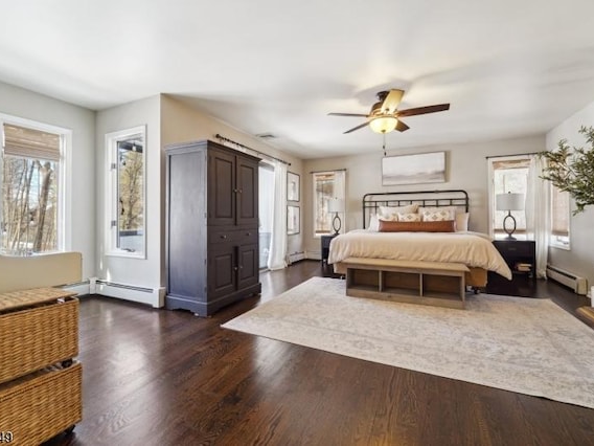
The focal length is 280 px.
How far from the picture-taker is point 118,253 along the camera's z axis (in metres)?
3.76

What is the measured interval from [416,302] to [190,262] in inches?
108

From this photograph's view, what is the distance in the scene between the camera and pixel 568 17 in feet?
7.04

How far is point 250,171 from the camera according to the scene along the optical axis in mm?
3894

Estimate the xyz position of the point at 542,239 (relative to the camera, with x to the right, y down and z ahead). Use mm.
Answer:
(4283, 283, 5015)

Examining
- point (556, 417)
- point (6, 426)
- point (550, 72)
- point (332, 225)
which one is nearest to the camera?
point (6, 426)

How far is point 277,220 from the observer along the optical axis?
590 cm

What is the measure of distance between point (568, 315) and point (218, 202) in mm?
4004

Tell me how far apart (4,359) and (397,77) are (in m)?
3.66

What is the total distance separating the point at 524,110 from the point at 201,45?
4377 mm

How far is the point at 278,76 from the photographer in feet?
9.94

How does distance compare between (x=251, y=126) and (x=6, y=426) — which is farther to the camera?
(x=251, y=126)

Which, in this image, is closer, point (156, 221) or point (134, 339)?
point (134, 339)

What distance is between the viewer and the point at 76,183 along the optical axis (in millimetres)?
3761

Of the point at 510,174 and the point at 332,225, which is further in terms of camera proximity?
the point at 332,225

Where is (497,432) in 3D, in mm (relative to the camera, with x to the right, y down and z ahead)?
(984, 1033, 1406)

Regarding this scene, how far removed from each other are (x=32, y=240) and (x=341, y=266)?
13.2 feet

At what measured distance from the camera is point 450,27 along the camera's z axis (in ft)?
7.36

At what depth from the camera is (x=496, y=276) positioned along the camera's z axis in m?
4.93

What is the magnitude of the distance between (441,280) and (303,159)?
467cm

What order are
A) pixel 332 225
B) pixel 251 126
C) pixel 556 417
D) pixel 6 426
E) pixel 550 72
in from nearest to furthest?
1. pixel 6 426
2. pixel 556 417
3. pixel 550 72
4. pixel 251 126
5. pixel 332 225

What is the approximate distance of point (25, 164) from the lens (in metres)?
3.33

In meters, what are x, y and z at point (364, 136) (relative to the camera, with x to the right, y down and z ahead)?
(1.26, -1.62, 5.29)
